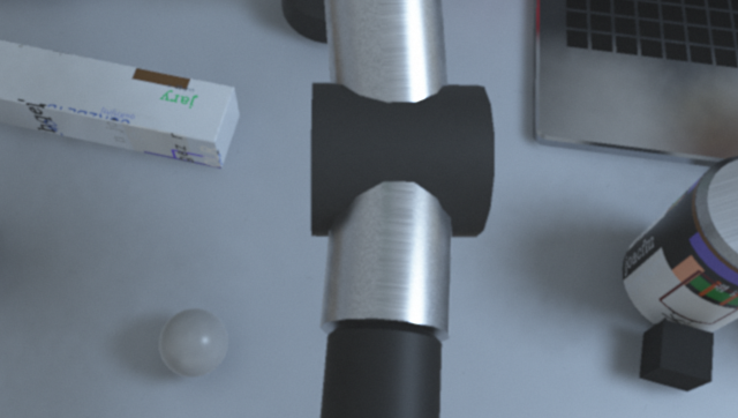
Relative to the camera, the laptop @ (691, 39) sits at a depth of 54.4cm.
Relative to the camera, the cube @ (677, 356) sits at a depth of 41.7cm.
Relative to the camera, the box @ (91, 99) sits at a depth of 46.0cm.
